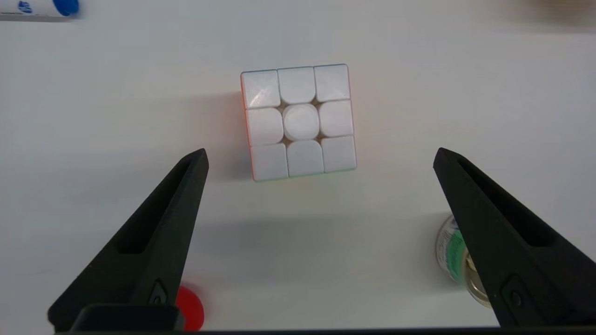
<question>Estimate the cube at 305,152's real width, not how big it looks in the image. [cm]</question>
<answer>Approx. 1.8 centimetres</answer>
